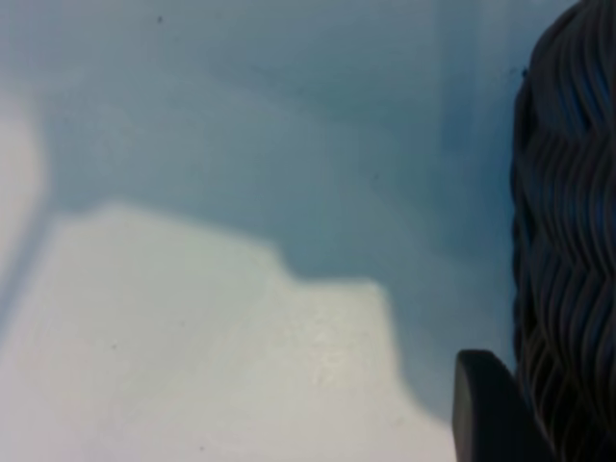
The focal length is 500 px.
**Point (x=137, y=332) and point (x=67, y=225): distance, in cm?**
2.7cm

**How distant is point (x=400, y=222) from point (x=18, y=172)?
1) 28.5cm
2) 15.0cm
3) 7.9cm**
3) 7.9cm

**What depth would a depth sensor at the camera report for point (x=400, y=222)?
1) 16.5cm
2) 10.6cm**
2) 10.6cm

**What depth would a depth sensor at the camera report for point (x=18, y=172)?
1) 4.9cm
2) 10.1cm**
2) 10.1cm

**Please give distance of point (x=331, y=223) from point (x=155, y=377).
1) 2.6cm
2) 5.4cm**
2) 5.4cm

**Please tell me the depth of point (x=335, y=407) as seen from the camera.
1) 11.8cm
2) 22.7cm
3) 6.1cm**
1) 11.8cm

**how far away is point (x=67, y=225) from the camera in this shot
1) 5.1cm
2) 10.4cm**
2) 10.4cm

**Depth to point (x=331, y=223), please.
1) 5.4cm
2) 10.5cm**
2) 10.5cm

